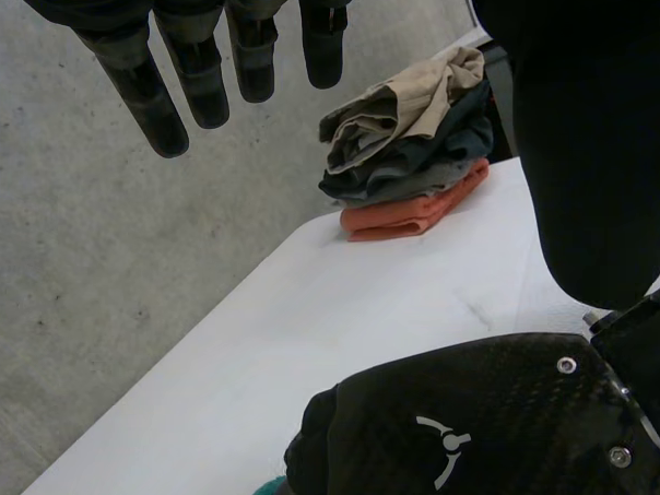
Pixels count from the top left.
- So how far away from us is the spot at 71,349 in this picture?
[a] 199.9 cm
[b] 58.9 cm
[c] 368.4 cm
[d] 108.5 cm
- b
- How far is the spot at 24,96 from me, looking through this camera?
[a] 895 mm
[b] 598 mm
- b
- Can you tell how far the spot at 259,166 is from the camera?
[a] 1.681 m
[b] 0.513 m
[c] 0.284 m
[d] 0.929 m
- d
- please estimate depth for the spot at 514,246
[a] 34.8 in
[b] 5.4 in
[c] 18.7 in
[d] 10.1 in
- c
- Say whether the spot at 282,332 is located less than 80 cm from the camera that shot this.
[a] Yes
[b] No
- a
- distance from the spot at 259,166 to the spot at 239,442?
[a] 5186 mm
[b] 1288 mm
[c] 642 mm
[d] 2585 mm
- c
